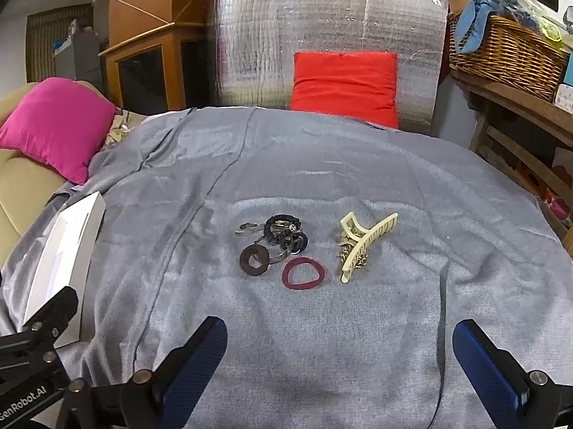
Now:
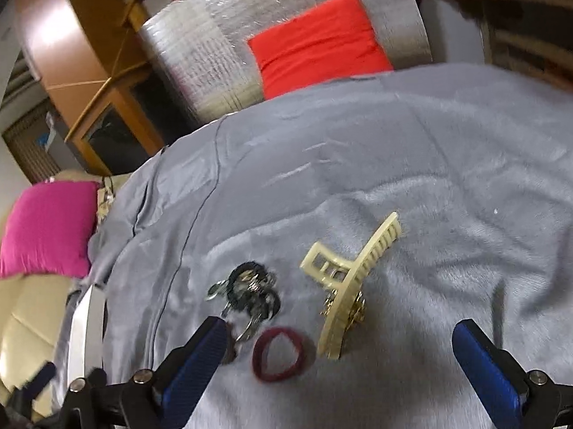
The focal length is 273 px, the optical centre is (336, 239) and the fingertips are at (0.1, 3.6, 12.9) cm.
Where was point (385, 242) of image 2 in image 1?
[386, 227]
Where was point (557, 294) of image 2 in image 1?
[477, 280]
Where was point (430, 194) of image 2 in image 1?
[411, 216]
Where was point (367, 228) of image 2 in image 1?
[373, 220]
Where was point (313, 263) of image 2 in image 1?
[347, 222]
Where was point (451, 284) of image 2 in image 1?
[419, 260]
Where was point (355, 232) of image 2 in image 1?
[365, 220]
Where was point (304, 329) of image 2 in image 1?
[323, 263]
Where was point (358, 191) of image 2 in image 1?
[366, 199]
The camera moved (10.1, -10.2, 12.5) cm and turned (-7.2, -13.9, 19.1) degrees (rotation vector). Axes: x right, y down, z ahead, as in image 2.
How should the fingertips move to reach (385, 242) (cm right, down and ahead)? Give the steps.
In image 1: (386, 227)
Lens distortion: small
With the camera's turn undone = (386, 227) rotated by (7.2, 13.9, -19.1) degrees = (446, 161)
Parallax in y = 161 - 242 = -81 px
Pixels from centre = 161 - 239 = -78 px
Depth = (focal length × move down - pixels from centre × move ahead) / parallax = (273 × (-10.2) - (-78) × 12.5) / (-81) = (-2784.6 - (-975)) / (-81) = -1809.6 / (-81) = 22.3 cm
Right of the camera = (x - centre x) × depth / focal length = (385 - 336) × 22.3 / 273 = 4.0 cm
Down from the camera = (y - centre y) × depth / focal length = (242 - 239) × 22.3 / 273 = 0.2 cm
From the fingertips = (right, down, depth) - fingertips = (4.0, 0.2, 22.3) - (0.1, 3.6, 12.9) = (3.9, -3.4, 9.4) cm
Between the fingers? no
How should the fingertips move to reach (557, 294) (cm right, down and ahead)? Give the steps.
In image 1: (477, 280)
Lens distortion: too large to triangulate
Depth by eye ≈ 15.3 cm
Right of the camera ≈ 16.7 cm
Down from the camera ≈ 4.2 cm
From the fingertips = (right, down, depth) - fingertips = (16.7, 4.2, 15.3) - (0.1, 3.6, 12.9) = (16.6, 0.6, 2.4) cm
Between the fingers? no
